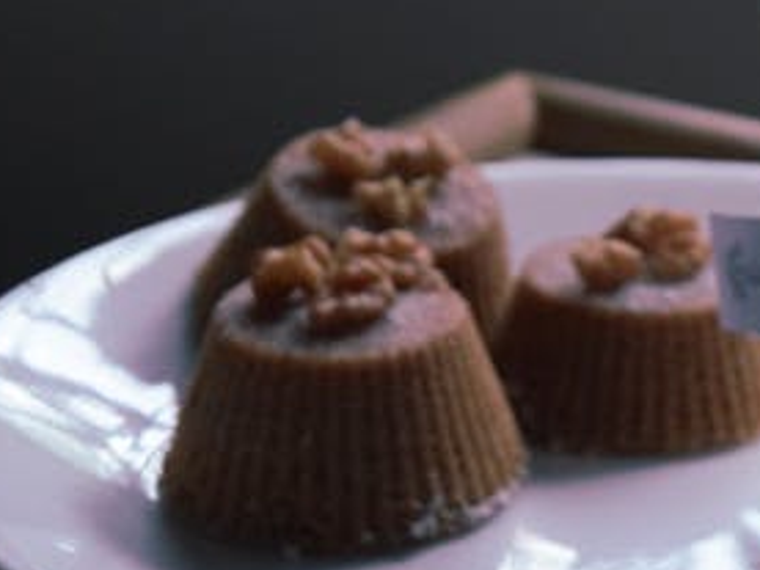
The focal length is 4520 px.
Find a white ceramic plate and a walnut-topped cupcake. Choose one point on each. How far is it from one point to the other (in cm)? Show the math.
White ceramic plate: at (571, 535), depth ≈ 79.9 cm
Walnut-topped cupcake: at (342, 406), depth ≈ 79.1 cm
Gap across the image ≈ 4.6 cm
Depth gap = 79.9 − 79.1 = 0.8 cm
Straight-line distance = √(gap across the image² + depth gap²) = √(4.6² + 0.8²) = 4.7 cm
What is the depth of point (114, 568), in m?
0.771
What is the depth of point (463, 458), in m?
0.800
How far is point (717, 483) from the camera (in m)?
0.822
